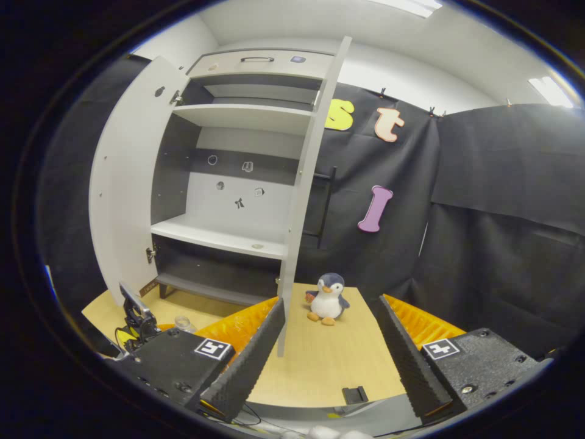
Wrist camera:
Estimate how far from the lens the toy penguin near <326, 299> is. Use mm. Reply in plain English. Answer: Seen from the camera, the toy penguin near <326, 299> lies at a depth of 712 mm.
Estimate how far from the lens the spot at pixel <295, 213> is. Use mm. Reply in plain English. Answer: Seen from the camera, the spot at pixel <295, 213> lies at a depth of 288 mm.
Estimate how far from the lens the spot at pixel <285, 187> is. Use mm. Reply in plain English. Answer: Seen from the camera, the spot at pixel <285, 187> lies at a depth of 794 mm.
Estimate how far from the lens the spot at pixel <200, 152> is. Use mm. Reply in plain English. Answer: Seen from the camera, the spot at pixel <200, 152> lies at a depth of 741 mm.
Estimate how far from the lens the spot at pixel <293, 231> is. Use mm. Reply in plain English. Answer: Seen from the camera, the spot at pixel <293, 231> lies at a depth of 293 mm.
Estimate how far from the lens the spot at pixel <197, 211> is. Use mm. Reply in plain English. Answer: Seen from the camera, the spot at pixel <197, 211> lies at a depth of 802 mm.
